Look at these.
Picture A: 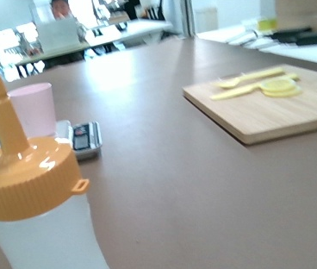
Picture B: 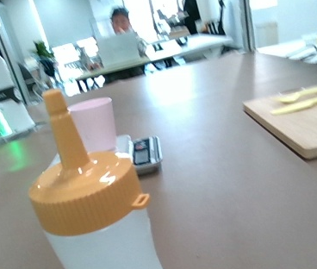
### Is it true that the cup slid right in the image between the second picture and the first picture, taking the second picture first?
no

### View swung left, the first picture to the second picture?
yes

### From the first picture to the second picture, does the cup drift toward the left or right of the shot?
right

